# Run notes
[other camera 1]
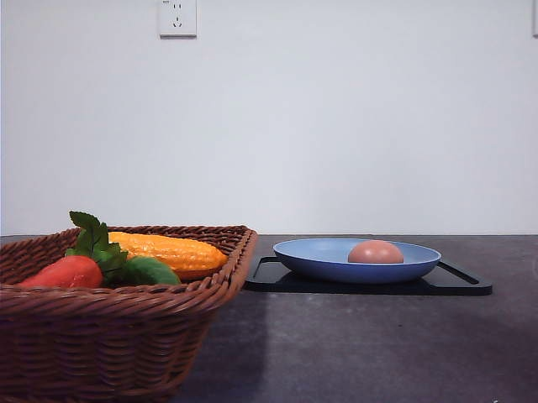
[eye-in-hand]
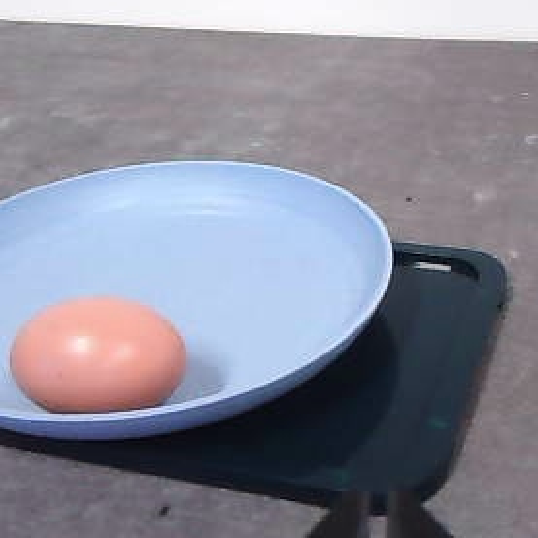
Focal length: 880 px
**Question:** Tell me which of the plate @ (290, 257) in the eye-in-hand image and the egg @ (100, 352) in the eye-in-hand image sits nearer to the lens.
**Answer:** the egg

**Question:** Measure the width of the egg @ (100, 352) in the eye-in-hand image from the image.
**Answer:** 41 millimetres

